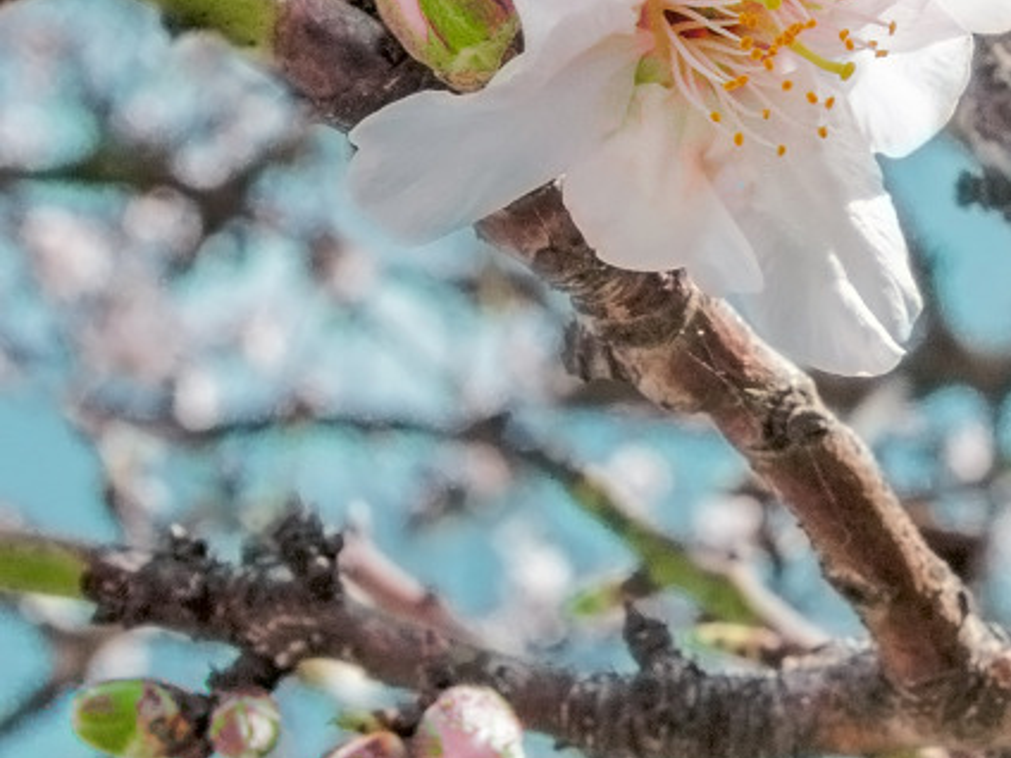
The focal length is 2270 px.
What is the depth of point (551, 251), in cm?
14.3
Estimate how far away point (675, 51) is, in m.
0.145
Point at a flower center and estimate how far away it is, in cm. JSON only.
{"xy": [766, 22], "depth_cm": 14.7}
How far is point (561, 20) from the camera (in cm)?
13.1
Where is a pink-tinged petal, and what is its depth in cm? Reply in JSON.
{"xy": [487, 139], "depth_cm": 13.1}
